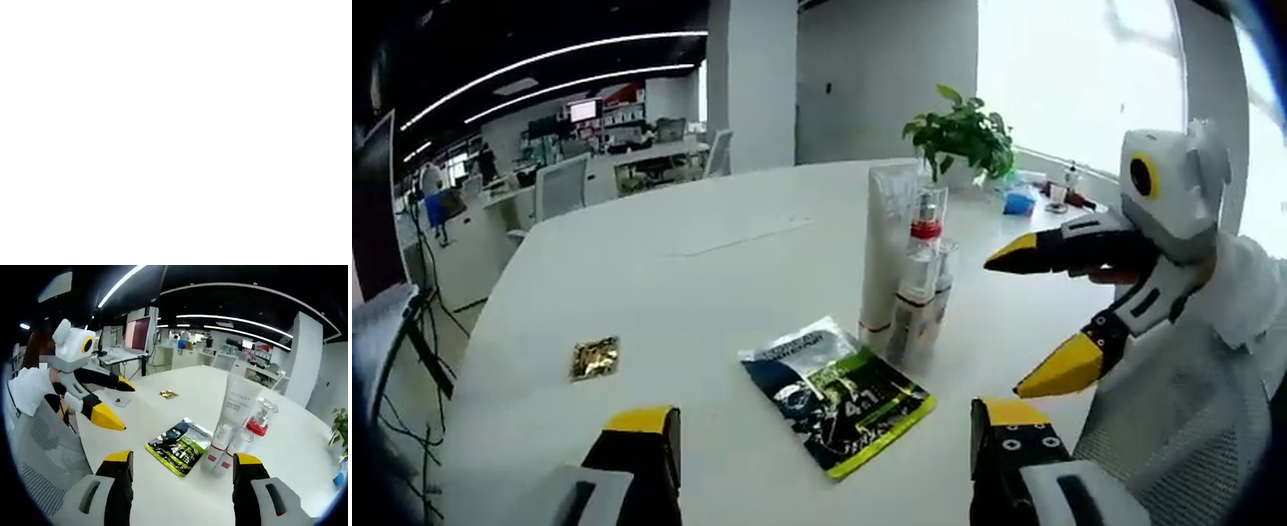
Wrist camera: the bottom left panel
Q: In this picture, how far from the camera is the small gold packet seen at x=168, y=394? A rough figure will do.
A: 489 mm
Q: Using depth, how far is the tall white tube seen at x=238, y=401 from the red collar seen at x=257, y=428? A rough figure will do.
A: 55 mm
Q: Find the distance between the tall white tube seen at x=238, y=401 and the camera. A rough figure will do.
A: 166 mm
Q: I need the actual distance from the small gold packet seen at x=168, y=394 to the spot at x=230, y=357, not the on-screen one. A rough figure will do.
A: 1632 mm
